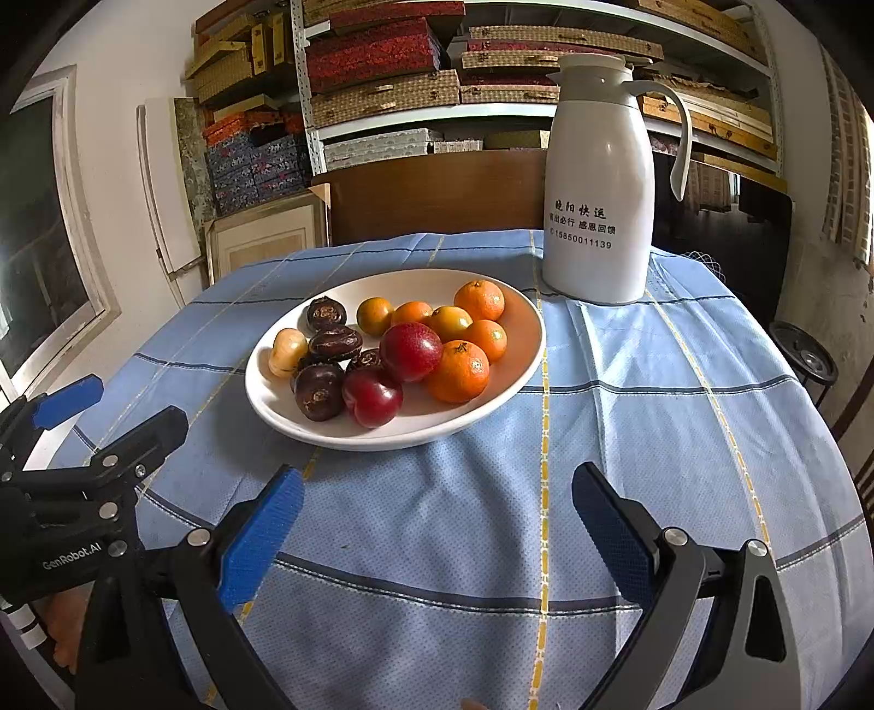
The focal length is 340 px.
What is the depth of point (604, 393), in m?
0.239
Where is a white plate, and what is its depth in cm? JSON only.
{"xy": [268, 390], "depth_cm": 25.2}
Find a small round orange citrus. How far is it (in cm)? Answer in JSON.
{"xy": [484, 333], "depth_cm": 25.2}
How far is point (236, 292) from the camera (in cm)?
51.2
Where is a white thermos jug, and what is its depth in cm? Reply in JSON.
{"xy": [599, 208], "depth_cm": 29.1}
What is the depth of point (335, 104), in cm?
86.3
